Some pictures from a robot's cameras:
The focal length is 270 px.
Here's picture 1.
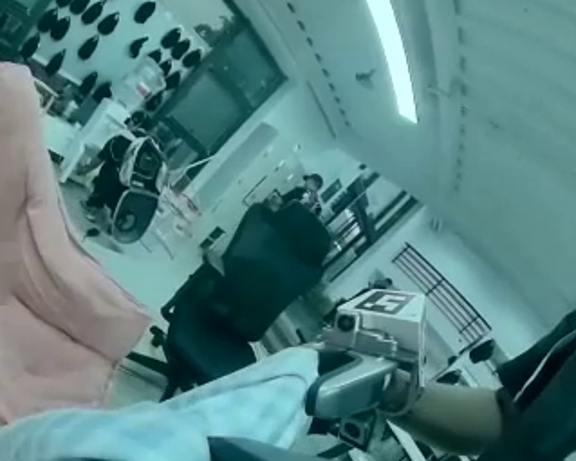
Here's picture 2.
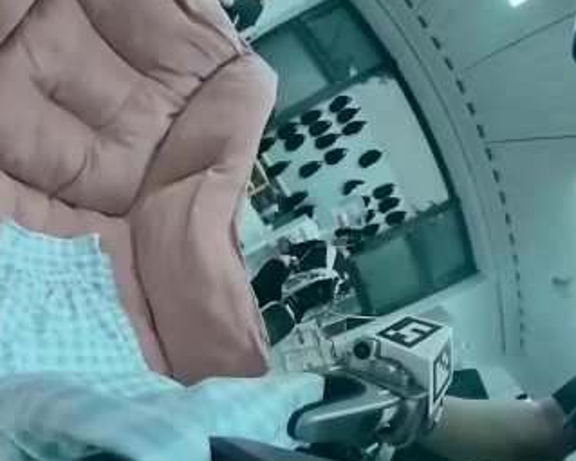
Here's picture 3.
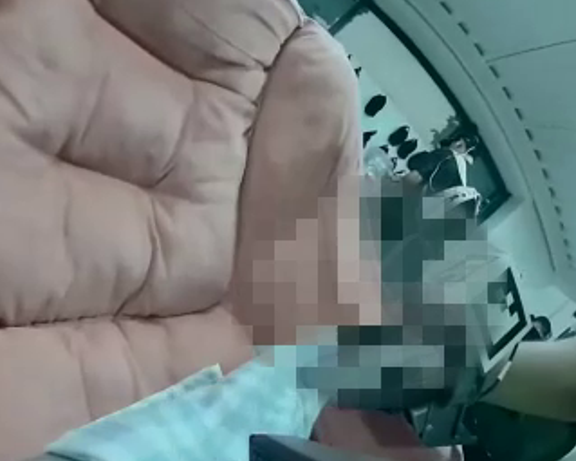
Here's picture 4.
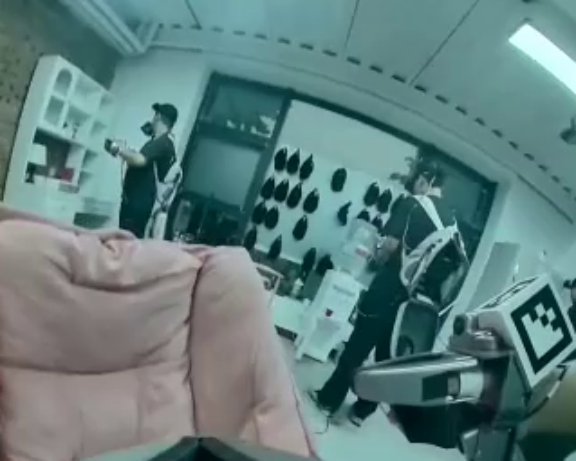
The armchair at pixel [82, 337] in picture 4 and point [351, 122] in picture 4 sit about 349 centimetres from each other.
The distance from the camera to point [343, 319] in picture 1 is 28 centimetres.
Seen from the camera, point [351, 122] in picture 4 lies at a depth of 332 centimetres.
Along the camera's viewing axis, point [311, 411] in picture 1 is 16 centimetres out.
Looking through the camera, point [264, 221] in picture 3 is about 38 centimetres away.
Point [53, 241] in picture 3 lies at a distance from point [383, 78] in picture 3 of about 345 centimetres.
